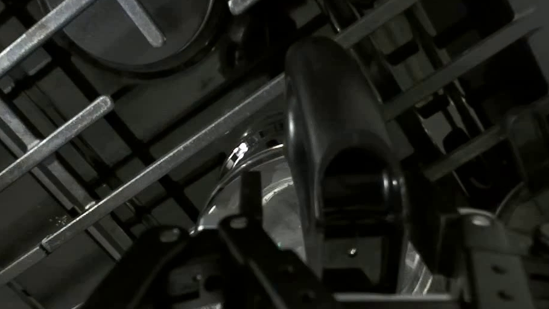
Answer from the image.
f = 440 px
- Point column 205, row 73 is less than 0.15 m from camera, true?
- no
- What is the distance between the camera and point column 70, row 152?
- 0.357 m
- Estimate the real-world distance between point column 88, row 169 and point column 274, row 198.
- 0.162 m
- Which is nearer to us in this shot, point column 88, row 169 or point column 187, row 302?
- point column 187, row 302
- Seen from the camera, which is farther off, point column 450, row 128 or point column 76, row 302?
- point column 450, row 128
